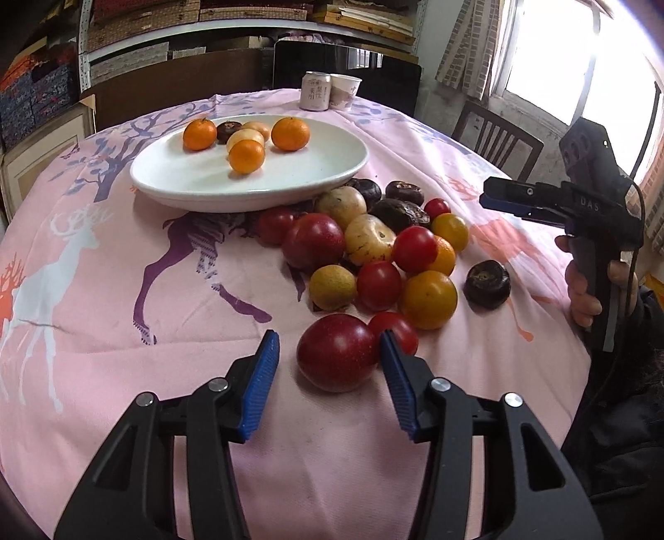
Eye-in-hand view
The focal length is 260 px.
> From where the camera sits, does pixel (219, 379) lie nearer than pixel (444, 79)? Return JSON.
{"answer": true}
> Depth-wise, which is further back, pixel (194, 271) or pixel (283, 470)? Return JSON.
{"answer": "pixel (194, 271)"}
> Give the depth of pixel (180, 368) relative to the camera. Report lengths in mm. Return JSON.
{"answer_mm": 118}
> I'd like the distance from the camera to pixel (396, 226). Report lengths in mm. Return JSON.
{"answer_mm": 184}
